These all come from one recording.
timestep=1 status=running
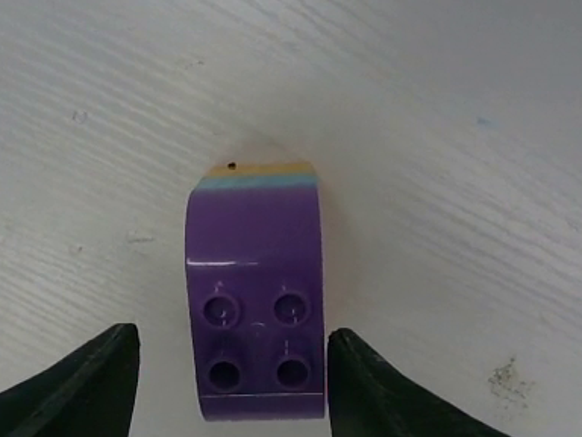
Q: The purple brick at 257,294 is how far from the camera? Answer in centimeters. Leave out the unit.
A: 13.3
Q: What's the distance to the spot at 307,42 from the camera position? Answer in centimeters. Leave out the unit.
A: 17.8
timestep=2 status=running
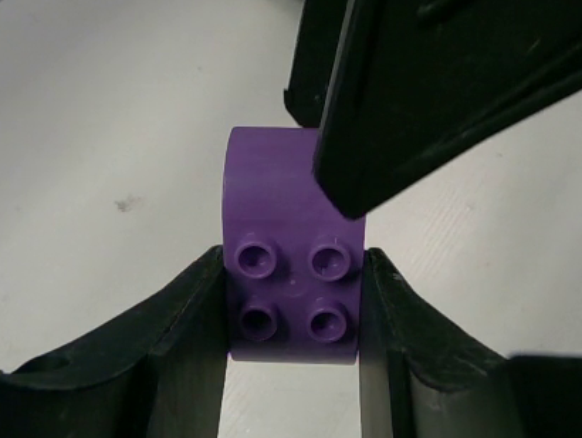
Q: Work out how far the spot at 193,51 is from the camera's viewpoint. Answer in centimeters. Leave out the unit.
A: 50.5
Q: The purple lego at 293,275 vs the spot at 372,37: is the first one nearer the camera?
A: No.
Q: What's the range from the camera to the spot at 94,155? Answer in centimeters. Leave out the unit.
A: 46.9
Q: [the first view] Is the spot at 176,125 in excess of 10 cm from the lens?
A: Yes.
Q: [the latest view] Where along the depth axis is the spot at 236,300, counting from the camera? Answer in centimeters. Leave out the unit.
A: 12.6
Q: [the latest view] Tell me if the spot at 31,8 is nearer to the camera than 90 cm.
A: Yes.
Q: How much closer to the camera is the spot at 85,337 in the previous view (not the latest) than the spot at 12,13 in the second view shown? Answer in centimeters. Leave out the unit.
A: 33.8
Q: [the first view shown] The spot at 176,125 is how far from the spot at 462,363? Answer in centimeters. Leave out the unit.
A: 12.3
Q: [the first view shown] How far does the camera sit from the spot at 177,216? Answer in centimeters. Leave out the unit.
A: 18.9
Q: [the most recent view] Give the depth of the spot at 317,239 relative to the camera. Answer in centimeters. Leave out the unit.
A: 12.0
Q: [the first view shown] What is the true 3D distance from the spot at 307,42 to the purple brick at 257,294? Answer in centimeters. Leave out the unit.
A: 8.2
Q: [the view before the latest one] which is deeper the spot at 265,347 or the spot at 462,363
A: spot at 462,363
